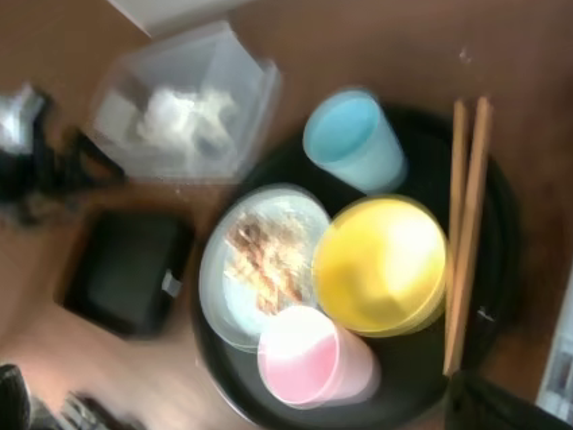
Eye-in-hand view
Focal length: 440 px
Operator: If your eyes travel down the frame, which of the chopsticks at 464,231 or the pink cup at 312,359 is the final one they meet?
Robot: the pink cup
Operator: A point one quarter of the way from the pink cup at 312,359 toward the chopsticks at 464,231 lies on which side of the pink cup at 312,359, right or left?
Robot: right
Operator: Suppose a coordinate system puts the pink cup at 312,359 at a lower x than the chopsticks at 464,231. Toward which image side, left or right, does x increase?
Robot: right
Operator: Sweeping upward from the bottom border of the picture, would the chopsticks at 464,231 be reached after the pink cup at 312,359?
Robot: yes
